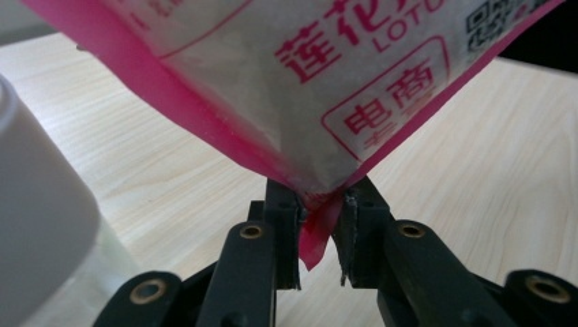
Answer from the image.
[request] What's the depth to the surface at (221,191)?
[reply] 17.6 cm
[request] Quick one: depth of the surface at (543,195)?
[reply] 17.0 cm
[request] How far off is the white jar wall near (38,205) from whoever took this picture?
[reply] 5.8 cm
